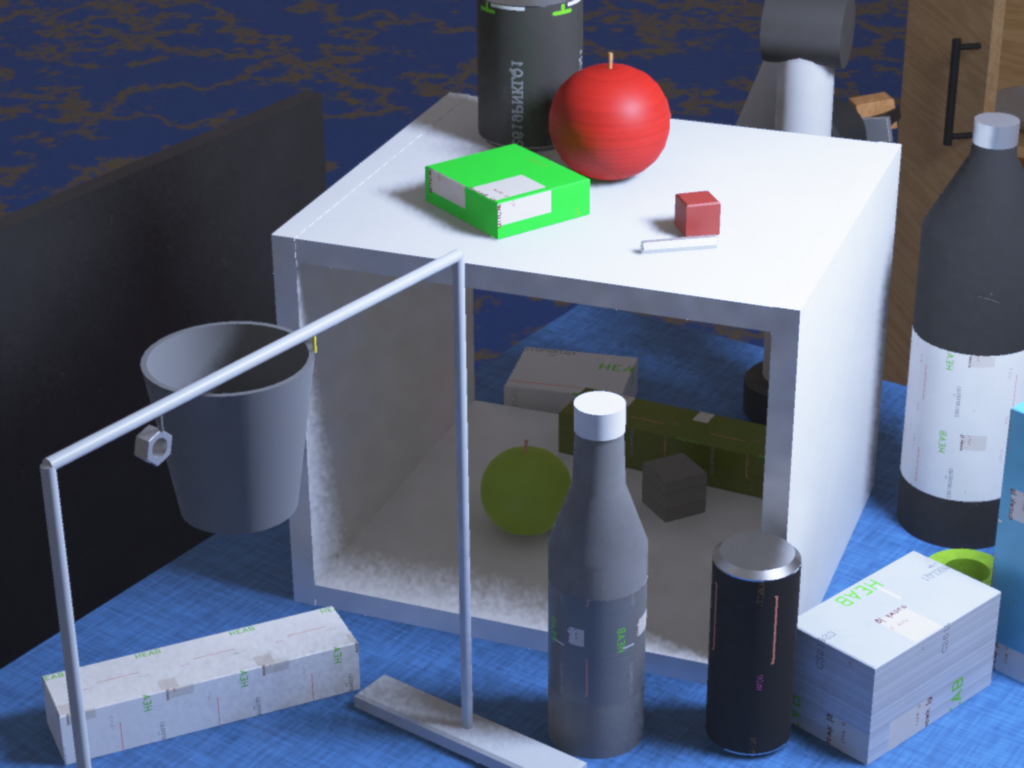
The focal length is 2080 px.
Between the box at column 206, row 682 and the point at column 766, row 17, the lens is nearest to the box at column 206, row 682.
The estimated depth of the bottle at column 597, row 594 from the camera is 4.0 feet.
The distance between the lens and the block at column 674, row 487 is 4.9 feet.
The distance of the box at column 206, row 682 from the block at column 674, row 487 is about 1.3 feet.
